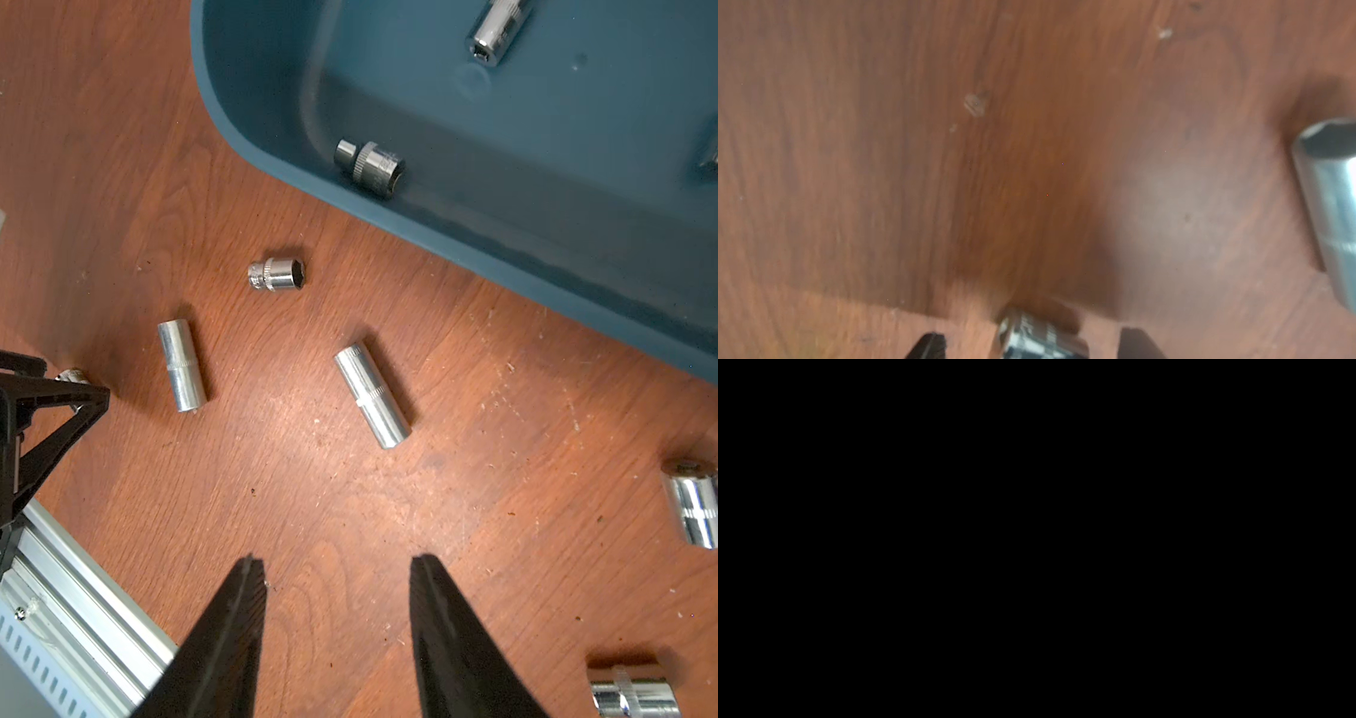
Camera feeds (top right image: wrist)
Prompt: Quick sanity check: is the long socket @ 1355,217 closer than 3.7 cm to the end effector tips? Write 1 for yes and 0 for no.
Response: 0

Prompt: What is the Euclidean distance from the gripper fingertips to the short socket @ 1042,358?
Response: The gap is 0.5 cm.

